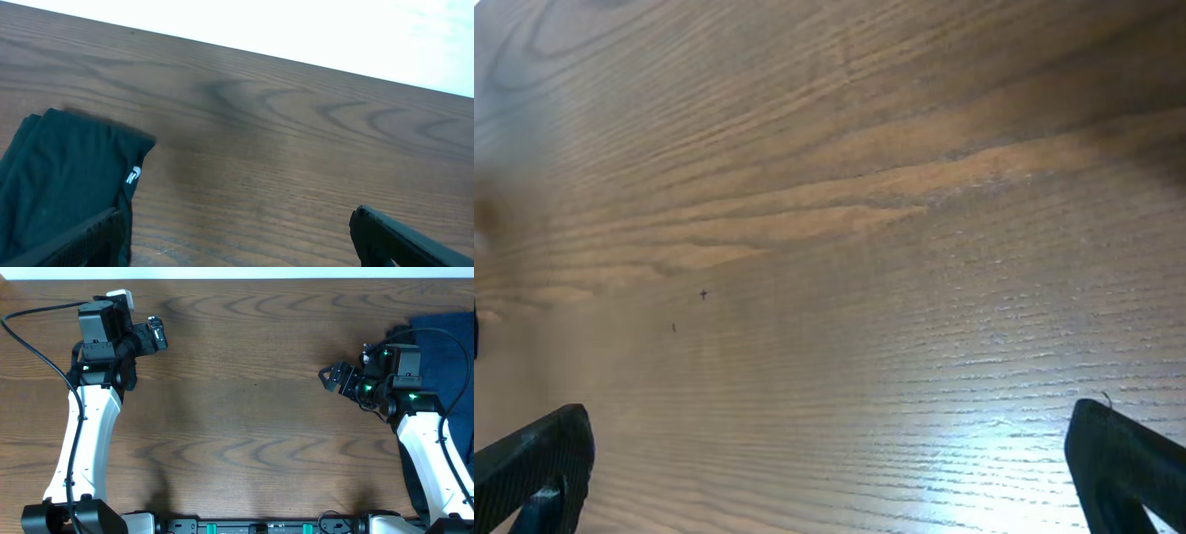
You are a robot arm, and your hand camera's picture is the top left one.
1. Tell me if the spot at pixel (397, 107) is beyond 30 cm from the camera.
Yes
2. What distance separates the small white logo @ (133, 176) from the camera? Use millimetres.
301 mm
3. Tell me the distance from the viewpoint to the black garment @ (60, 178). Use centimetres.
28.1 cm
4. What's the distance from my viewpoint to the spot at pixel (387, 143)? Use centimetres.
41.8 cm
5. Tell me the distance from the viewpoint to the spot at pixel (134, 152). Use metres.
0.314 m
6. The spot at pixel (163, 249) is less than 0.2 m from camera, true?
No
